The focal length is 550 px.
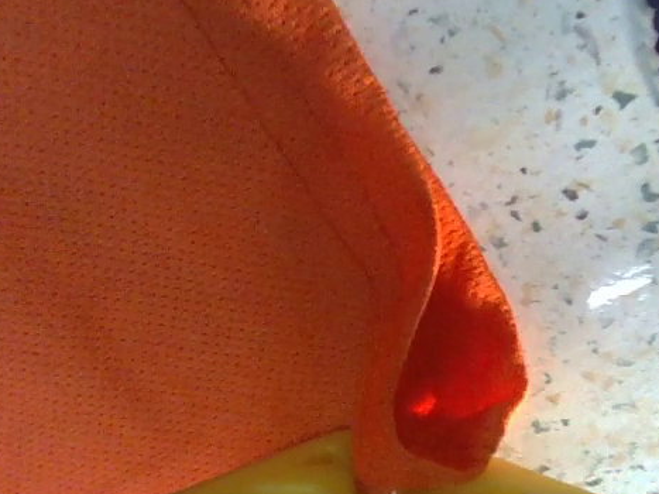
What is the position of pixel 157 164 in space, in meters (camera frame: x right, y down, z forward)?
(-0.024, -0.012, 0.080)

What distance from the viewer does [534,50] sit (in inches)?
2.63

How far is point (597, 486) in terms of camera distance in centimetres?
8.8

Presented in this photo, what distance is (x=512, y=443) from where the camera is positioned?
0.286 ft

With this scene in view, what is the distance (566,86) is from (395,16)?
0.02m

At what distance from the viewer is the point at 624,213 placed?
72 millimetres

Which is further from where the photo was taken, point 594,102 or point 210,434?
point 210,434

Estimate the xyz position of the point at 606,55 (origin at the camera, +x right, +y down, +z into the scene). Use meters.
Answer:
(0.034, -0.024, 0.066)

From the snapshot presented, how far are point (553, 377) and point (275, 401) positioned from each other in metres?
0.04

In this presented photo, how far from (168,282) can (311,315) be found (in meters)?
0.02

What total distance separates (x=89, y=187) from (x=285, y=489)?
0.167 ft

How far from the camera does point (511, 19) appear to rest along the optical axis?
0.07 m

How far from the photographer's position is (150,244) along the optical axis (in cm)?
8.4

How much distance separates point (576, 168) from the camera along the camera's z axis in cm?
7.1

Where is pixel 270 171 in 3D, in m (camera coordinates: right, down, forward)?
(-0.008, -0.011, 0.078)

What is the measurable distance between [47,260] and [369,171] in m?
0.05

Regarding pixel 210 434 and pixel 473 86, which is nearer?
pixel 473 86

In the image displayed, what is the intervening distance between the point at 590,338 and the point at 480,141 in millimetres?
34

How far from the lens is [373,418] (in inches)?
3.08

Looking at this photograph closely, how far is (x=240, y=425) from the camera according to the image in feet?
0.30
